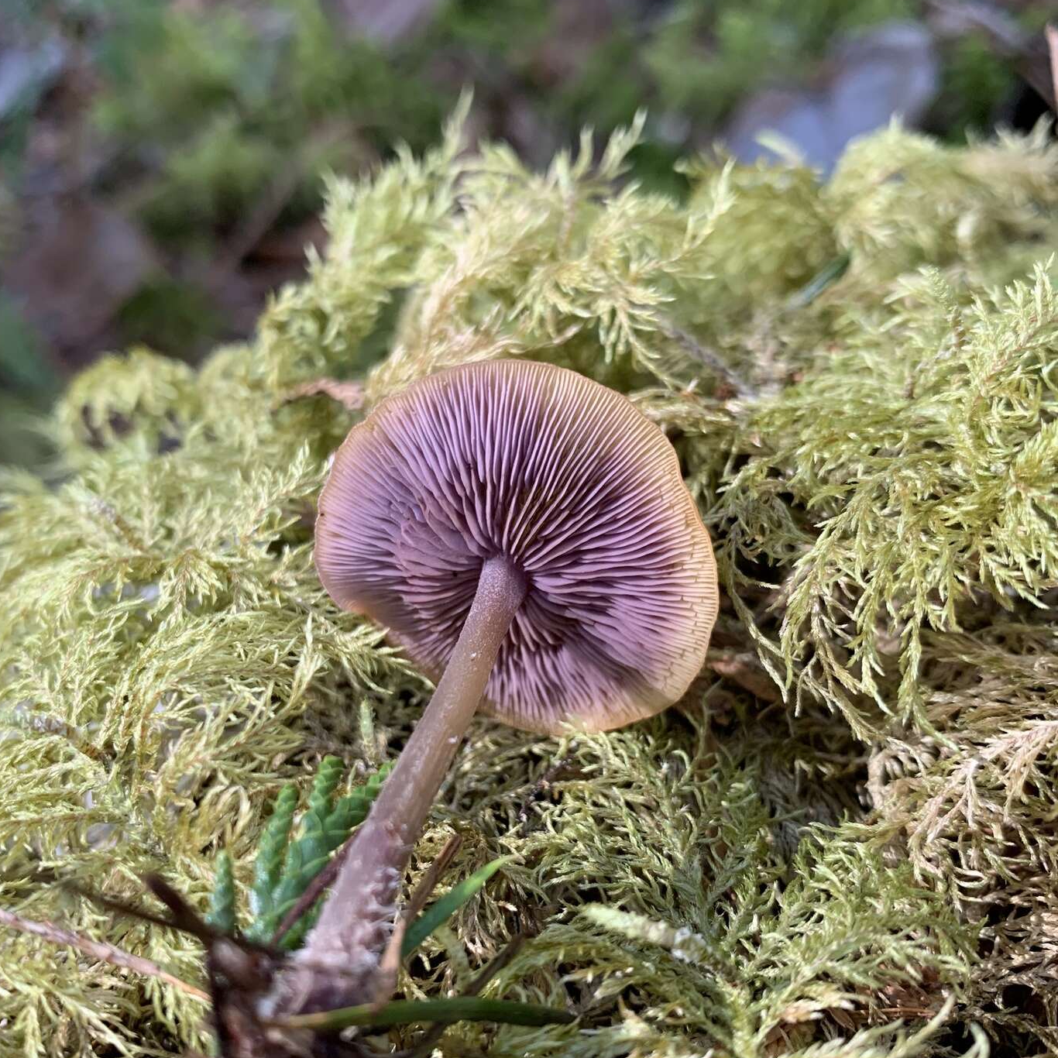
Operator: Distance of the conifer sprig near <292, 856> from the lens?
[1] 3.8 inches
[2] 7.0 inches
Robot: [1]
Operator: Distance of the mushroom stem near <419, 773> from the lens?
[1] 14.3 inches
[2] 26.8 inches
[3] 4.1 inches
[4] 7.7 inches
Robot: [3]
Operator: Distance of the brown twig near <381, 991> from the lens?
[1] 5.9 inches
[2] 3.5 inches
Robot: [2]
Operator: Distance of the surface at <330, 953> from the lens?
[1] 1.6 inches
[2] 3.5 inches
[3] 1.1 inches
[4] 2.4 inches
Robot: [2]
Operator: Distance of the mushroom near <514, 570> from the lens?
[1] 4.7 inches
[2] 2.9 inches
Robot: [1]
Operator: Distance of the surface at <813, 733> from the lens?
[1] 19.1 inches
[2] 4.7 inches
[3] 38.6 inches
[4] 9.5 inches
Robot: [2]
